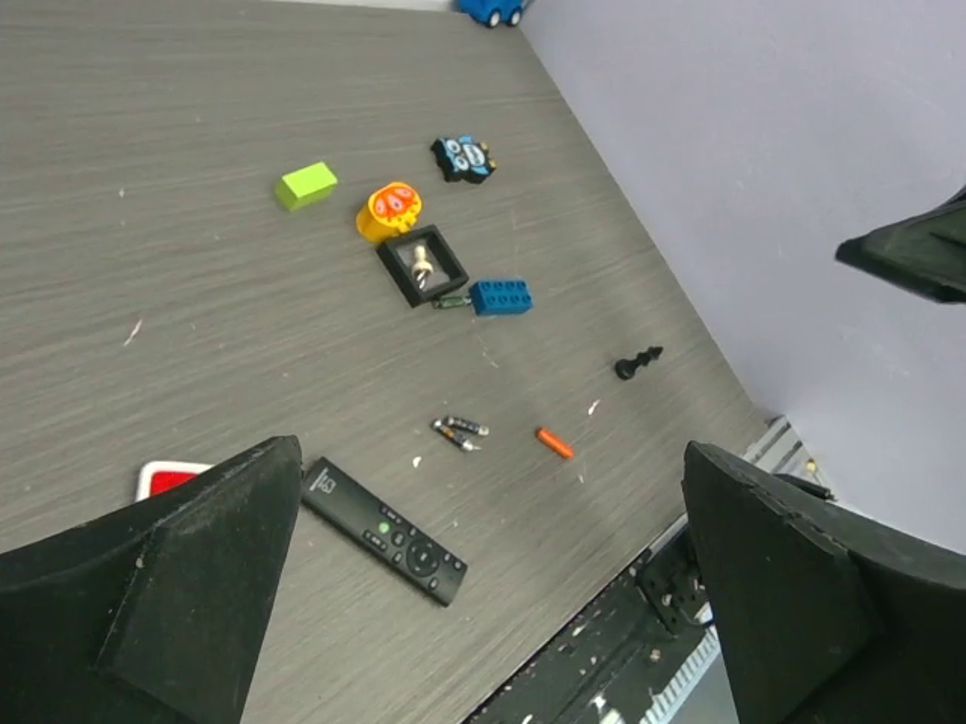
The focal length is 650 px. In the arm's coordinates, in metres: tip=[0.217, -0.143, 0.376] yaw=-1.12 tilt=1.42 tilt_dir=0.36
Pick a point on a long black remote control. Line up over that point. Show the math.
Long black remote control: at (338, 498)
Going straight down, the gripper lands at: (187, 631)
Offset right in the image: about 0.084 m
Offset up in the image: about 0.100 m
Image right, in the arm's axes = (cos(yaw), sin(yaw)) = (cos(-1.12), sin(-1.12)) = (0.436, -0.900)
Image up, in the arm's axes = (-sin(yaw), cos(yaw)) = (0.900, 0.436)
Move = offset right * image right + offset up * image up = 0.084 * (0.436, -0.900) + 0.100 * (0.900, 0.436) = (0.127, -0.032) m
Target = tip + move = (0.217, -0.143) + (0.127, -0.032) = (0.344, -0.175) m
Length of the move = sqrt(0.127^2 + (-0.032)^2) = 0.131 m
Lined up before moving (within 0.02 m)? 0.131 >= 0.02, so no
